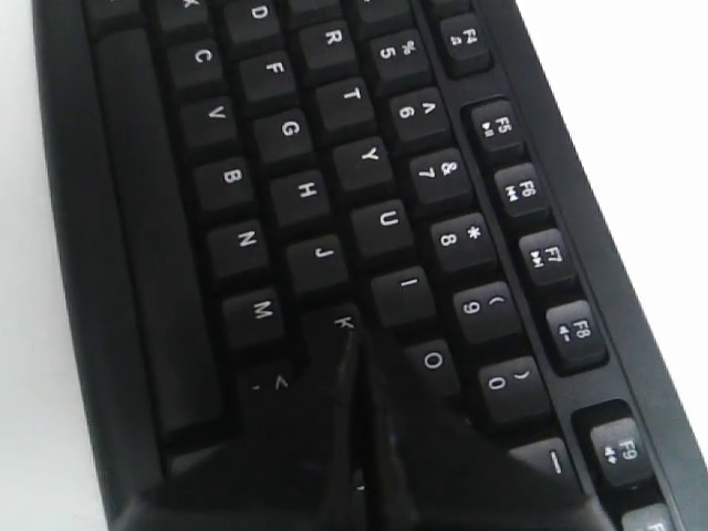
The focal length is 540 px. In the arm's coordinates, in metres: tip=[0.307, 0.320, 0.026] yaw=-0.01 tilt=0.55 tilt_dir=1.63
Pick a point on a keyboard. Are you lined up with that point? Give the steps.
Keyboard: pixel (283, 176)
Where the gripper would land: (360, 390)
Offset right in the picture ≈ -0.023 m
Offset up in the picture ≈ 0.057 m
Picture right, in the arm's axes = (cos(yaw), sin(yaw)) = (cos(-0.01), sin(-0.01)) = (1.000, -0.010)
Picture up, in the arm's axes = (-sin(yaw), cos(yaw)) = (0.010, 1.000)
Move = offset right × picture right + offset up × picture up = -0.023 × (1.000, -0.010) + 0.057 × (0.010, 1.000) = (-0.022, 0.057) m
New position = tip + move = (0.307, 0.320) + (-0.022, 0.057) = (0.285, 0.377) m
Length of the move = √((-0.022)² + 0.057²) = 0.061 m
Lined up (within 0.02 m)? 0.061 ≥ 0.02, so no
